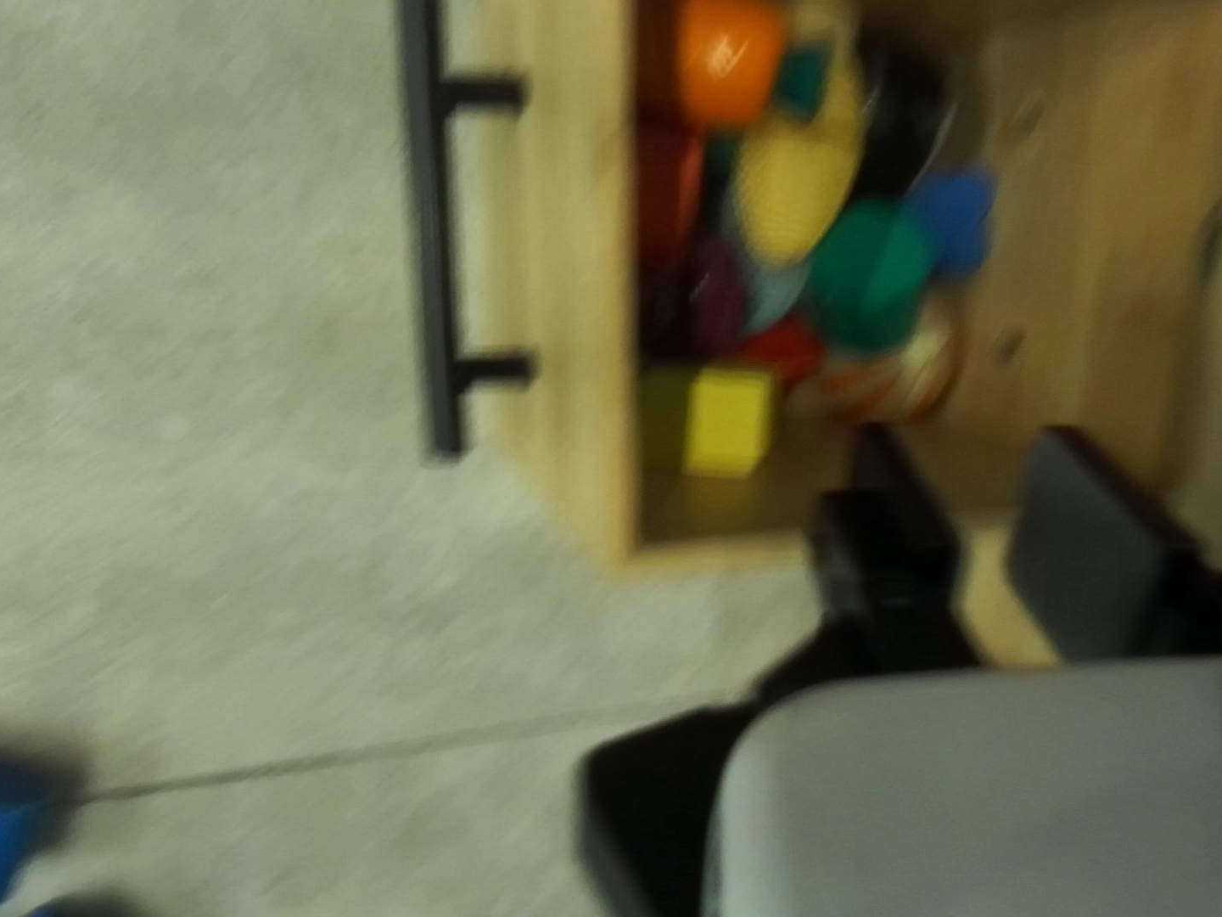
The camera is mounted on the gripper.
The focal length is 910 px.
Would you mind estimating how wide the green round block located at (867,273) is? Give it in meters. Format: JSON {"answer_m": 0.039}
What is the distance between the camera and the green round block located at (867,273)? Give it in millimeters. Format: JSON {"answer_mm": 292}
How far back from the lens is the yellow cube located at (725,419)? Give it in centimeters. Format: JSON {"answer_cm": 28.1}
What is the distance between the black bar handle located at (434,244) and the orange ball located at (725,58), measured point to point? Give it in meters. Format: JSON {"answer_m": 0.092}
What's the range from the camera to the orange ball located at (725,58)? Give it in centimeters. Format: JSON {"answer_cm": 24.2}
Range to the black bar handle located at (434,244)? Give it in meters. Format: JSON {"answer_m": 0.242}
